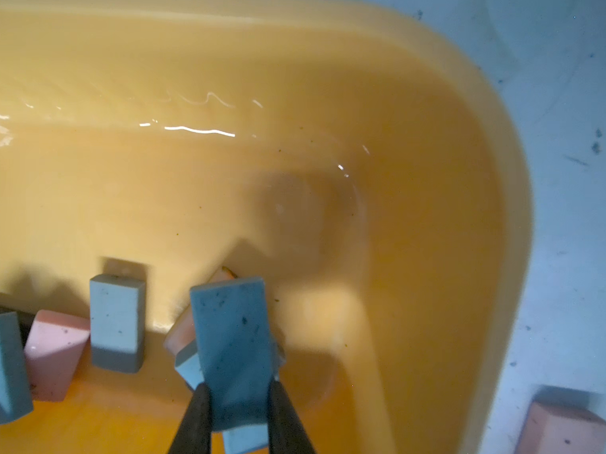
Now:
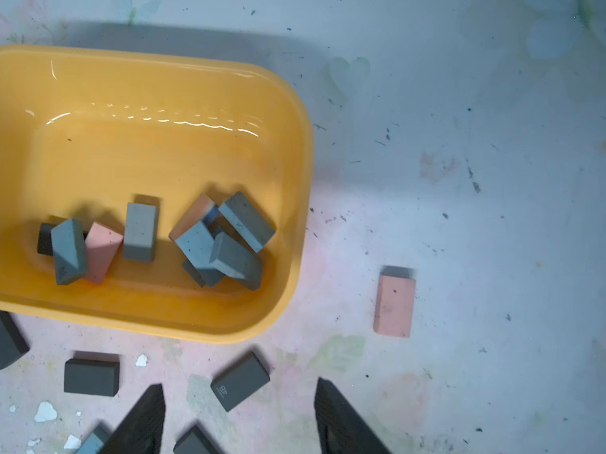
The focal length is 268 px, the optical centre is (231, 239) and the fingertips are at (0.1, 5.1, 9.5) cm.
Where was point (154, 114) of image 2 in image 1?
[127, 113]
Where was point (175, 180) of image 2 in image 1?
[171, 234]
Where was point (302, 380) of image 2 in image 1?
out of view
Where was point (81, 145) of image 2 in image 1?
[6, 169]
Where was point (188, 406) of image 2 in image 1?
out of view
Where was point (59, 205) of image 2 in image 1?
out of view
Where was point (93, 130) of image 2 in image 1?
[23, 143]
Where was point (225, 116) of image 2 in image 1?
[261, 115]
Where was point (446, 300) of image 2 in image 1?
out of view
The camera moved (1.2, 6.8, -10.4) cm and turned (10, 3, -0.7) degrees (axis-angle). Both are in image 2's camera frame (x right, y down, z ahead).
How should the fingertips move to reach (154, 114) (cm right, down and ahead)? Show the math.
In image 1: (127, 113)
Lens distortion: small, but non-square pixels can throw off triangulation
Depth: about 23.1 cm
Right of the camera: about -6.6 cm
Down from the camera: about -10.1 cm
Offset = (right, down, depth) - fingertips = (-6.6, -10.1, 23.1) - (0.1, 5.1, 9.5) = (-6.7, -15.2, 13.6) cm
Between the fingers? no
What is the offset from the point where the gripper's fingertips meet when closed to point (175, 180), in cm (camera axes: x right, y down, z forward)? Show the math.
In image 1: (171, 234)
Lens distortion: small
Without the rotation = (171, 234) rotated by (-10, -3, 0.7) degrees = (155, 281)
Parallax in y = 281 - 180 = 101 px
Pixels from centre = 281 - 239 = 42 px
Depth = (focal length * move down - pixels from centre * move ahead) / parallax = (268 * 6.8 - 42 * (-10.4)) / 101 = (1822.4 - (-436.8)) / 101 = 2259.2 / 101 = 22.4 cm
Right of the camera: about -4.7 cm
Down from the camera: about -4.6 cm
Offset = (right, down, depth) - fingertips = (-4.7, -4.6, 22.4) - (0.1, 5.1, 9.5) = (-4.8, -9.7, 12.9) cm
Between the fingers? no
